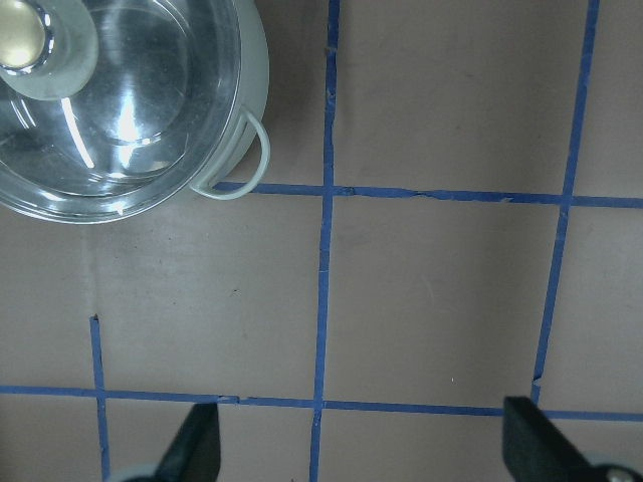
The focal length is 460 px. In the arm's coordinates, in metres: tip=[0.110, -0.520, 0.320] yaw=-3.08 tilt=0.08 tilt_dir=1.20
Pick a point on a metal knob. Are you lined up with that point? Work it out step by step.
Metal knob: pixel (23, 34)
Going straight down, the gripper lands at: (346, 246)
Offset right in the picture: about -0.180 m
Offset up in the picture: about 0.158 m
Picture right, in the arm's axes = (cos(yaw), sin(yaw)) = (cos(-3.08), sin(-3.08)) = (-0.998, -0.062)
Picture up, in the arm's axes = (-sin(yaw), cos(yaw)) = (0.062, -0.998)
Move = offset right * picture right + offset up * picture up = -0.180 * (-0.998, -0.062) + 0.158 * (0.062, -0.998) = (0.189, -0.147) m
Target = tip + move = (0.110, -0.520) + (0.189, -0.147) = (0.299, -0.667) m
Distance to move = sqrt(0.189^2 + (-0.147)^2) = 0.239 m
Lined up (within 0.02 m)? 0.239 >= 0.02, so no
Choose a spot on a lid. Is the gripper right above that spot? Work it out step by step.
Lid: pixel (119, 89)
Going straight down, the gripper lands at: (346, 246)
Offset right in the picture: about -0.194 m
Offset up in the picture: about 0.150 m
Picture right, in the arm's axes = (cos(yaw), sin(yaw)) = (cos(-3.08), sin(-3.08)) = (-0.998, -0.062)
Picture up, in the arm's axes = (-sin(yaw), cos(yaw)) = (0.062, -0.998)
Move = offset right * picture right + offset up * picture up = -0.194 * (-0.998, -0.062) + 0.150 * (0.062, -0.998) = (0.203, -0.138) m
Target = tip + move = (0.110, -0.520) + (0.203, -0.138) = (0.313, -0.658) m
Distance to move = sqrt(0.203^2 + (-0.138)^2) = 0.245 m
Lined up (within 0.02 m)? 0.245 >= 0.02, so no
